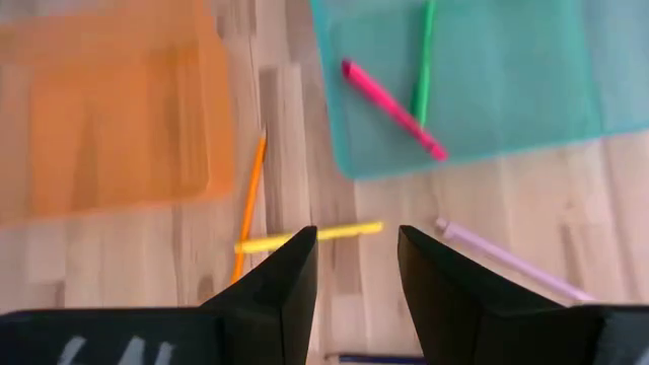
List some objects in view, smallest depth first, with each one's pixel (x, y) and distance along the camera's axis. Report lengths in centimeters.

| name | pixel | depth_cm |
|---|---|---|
| green marker | [421, 98] | 30.7 |
| yellow marker | [270, 243] | 31.0 |
| teal plastic bin | [508, 76] | 31.2 |
| pink marker | [352, 72] | 31.8 |
| orange pencil | [261, 149] | 32.6 |
| orange plastic bin | [126, 102] | 35.2 |

